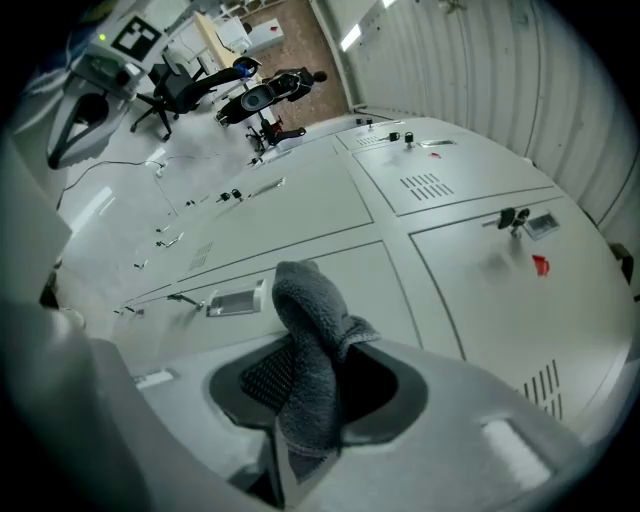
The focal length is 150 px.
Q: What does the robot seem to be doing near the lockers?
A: Holding a cloth, perhaps to wipe the lockers
Q: If you stretched a string from point <236, 338> straight to point <285, 342>, how long would it be, in centimeters? Return JSON.
A: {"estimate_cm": 10.2}
Q: what depth is point <285, 342> at
In centimeters, please. Return JSON.
A: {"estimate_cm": 8.5}
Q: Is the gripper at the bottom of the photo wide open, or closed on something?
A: Closed on something
Q: Is point <419, 276> at less than 20 cm from the camera? Return JSON.
A: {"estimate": true}
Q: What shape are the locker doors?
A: Rectangular
Q: If I'm looking through this camera, how far away is the grey cloth at <312, 330>, in centimeters? Return JSON.
A: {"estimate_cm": 9.0}
